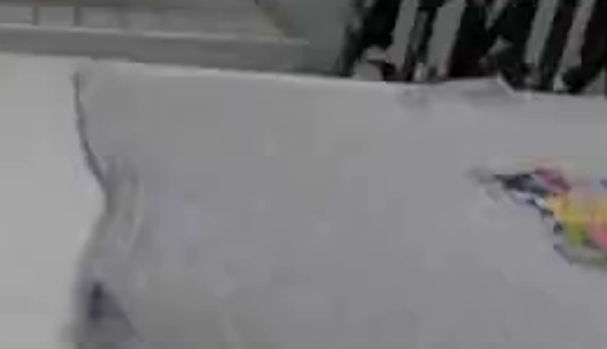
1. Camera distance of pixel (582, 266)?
In this image, the depth of pixel (582, 266) is roughly 17.3 in.
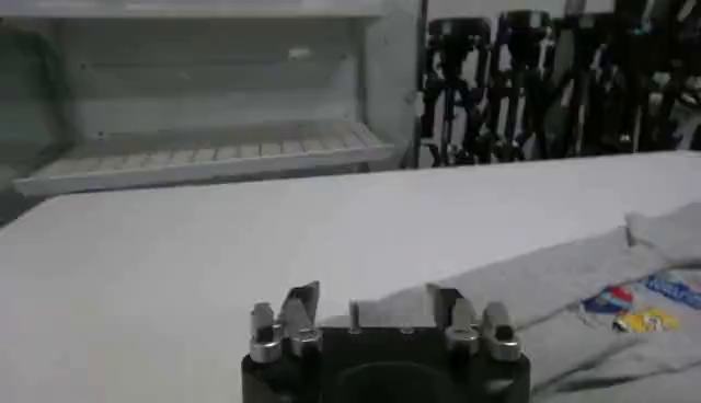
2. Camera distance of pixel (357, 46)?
In this image, the depth of pixel (357, 46) is roughly 49.1 in.
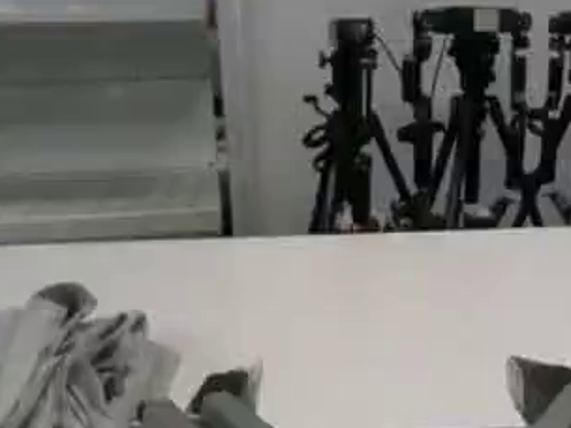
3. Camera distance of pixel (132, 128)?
In this image, the depth of pixel (132, 128) is roughly 59.2 in.
